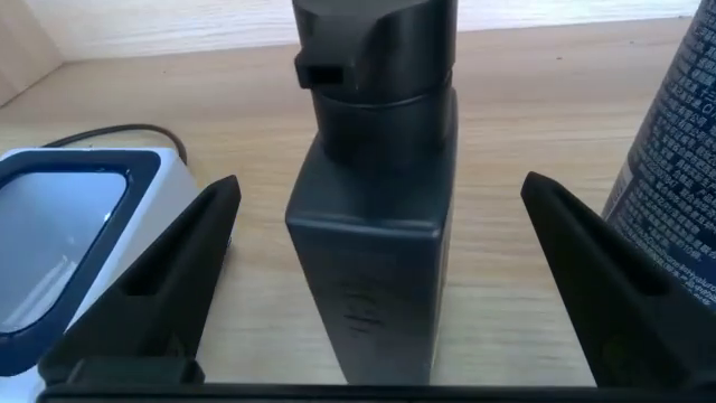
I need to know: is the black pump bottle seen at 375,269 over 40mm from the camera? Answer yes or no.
Yes.
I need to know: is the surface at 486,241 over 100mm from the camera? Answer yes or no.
Yes.
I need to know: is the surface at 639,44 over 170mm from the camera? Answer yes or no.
Yes.
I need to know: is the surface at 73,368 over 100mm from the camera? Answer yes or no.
No.
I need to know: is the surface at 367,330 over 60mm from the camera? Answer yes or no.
Yes.
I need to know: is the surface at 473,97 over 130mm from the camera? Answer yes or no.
Yes.
